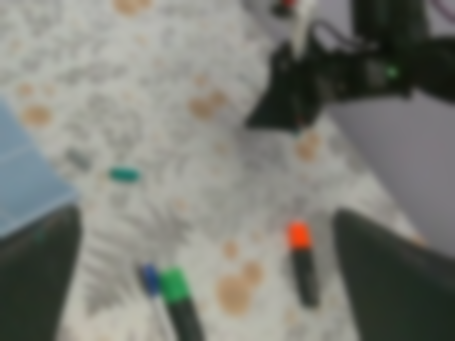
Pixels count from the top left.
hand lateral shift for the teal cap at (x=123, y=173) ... Left 3.9 inches.
